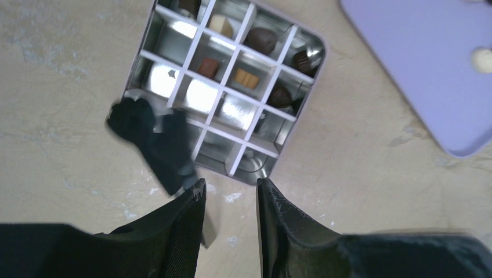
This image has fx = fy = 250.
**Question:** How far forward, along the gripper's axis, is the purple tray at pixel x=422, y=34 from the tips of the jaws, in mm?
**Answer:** About 235 mm along the axis.

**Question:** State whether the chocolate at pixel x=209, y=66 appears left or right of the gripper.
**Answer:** Should be left.

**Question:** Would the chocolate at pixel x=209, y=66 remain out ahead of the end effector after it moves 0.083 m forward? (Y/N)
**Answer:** Y

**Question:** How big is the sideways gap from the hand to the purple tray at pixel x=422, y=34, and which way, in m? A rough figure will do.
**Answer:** 0.23 m right, roughly.

